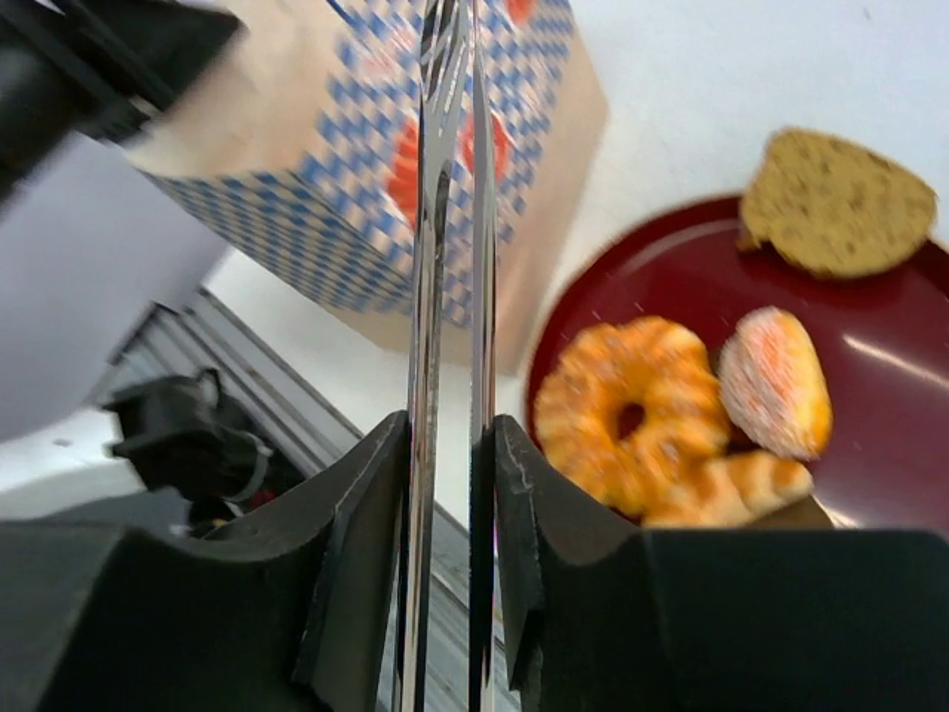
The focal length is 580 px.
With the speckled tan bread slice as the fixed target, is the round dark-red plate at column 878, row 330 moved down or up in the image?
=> Up.
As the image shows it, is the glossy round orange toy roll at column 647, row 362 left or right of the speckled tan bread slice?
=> Left.
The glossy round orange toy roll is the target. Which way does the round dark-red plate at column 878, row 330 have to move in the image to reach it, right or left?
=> Left.
